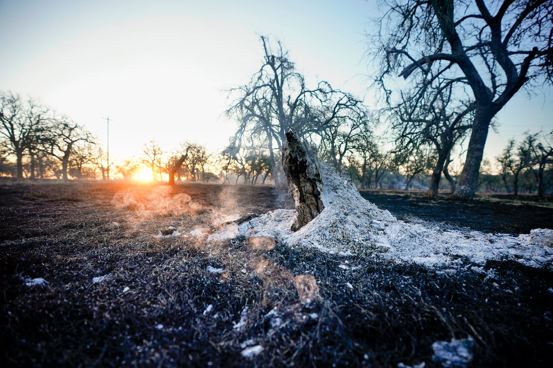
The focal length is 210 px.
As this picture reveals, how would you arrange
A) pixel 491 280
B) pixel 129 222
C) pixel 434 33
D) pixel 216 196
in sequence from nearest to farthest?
pixel 491 280
pixel 129 222
pixel 434 33
pixel 216 196

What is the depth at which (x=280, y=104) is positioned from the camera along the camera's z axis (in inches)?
613

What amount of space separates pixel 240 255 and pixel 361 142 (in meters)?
17.2

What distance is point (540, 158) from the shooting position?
18.2 meters

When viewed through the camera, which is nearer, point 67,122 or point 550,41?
point 550,41

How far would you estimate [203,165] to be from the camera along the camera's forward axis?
113ft

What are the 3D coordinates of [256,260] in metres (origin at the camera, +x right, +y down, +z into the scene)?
(-0.26, 1.01, 2.71)

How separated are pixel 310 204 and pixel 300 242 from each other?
1.00 meters

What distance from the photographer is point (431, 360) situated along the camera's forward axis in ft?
4.11

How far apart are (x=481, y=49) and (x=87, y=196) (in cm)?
2036

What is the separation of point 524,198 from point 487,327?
22237mm

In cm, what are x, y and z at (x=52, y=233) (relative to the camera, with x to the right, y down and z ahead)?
(-417, 91, 382)

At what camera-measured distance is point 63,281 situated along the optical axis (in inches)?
81.9

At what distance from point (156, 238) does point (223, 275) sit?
212 centimetres

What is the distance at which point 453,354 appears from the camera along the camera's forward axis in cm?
130

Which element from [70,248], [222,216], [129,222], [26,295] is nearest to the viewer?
[26,295]

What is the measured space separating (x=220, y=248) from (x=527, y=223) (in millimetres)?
7779

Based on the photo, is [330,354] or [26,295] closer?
[330,354]

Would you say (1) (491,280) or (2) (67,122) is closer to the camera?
(1) (491,280)

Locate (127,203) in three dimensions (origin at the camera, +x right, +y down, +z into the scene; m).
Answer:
(-5.59, 0.75, 7.72)

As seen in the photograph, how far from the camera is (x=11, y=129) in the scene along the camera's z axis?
2309cm

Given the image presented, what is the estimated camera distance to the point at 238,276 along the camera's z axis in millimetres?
2326

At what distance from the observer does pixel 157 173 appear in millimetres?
42750
